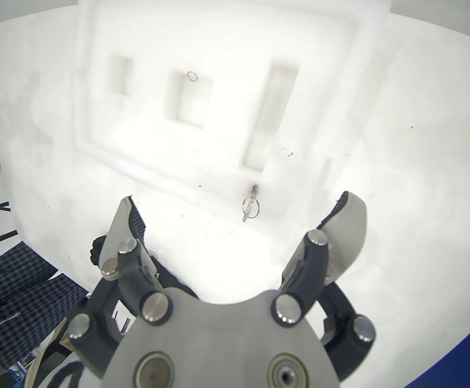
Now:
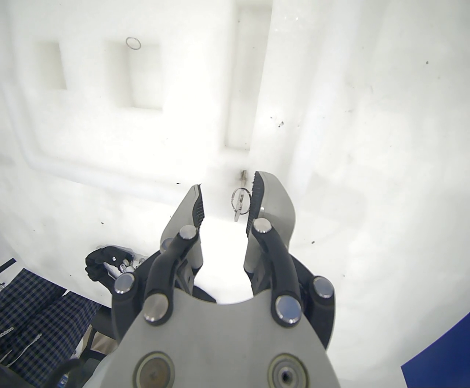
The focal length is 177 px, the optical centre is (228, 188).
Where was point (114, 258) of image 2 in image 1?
hidden
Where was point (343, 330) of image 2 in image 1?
hidden
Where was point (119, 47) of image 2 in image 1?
[178, 75]
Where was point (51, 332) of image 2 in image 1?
[29, 312]
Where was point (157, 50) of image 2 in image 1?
[209, 85]
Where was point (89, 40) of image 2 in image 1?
[158, 65]
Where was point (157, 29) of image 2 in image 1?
[212, 71]
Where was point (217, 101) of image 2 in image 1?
[245, 129]
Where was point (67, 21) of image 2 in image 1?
[144, 46]
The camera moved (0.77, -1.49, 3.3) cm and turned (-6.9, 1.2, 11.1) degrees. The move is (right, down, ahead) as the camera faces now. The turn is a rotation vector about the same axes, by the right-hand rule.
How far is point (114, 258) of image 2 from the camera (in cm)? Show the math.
Same point in image 1: hidden, so can't triangulate
Depth ≈ 28.6 cm
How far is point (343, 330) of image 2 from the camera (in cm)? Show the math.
Same point in image 1: hidden, so can't triangulate
Depth ≈ 25.2 cm
